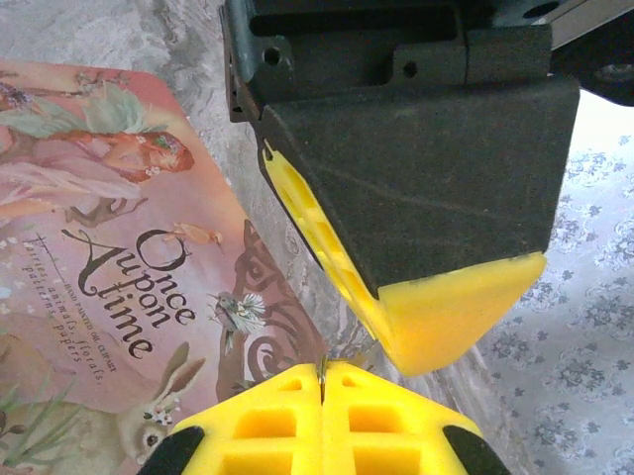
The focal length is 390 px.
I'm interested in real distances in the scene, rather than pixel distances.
Prompt: I want to know how far pixel [202, 102] is from pixel [107, 218].
Response: 271 millimetres or so.

Prompt: Depth of pixel [202, 102] from the viewer?
Response: 434 millimetres from the camera.

Prompt: how far between pixel [520, 254] and pixel [516, 119]
Response: About 25 millimetres.

Prompt: camera to pixel [525, 377] distance pls
Response: Looks like 522 millimetres.

Prompt: How far is pixel [520, 254] from me, looking through this camera?
Response: Roughly 71 millimetres from the viewpoint.

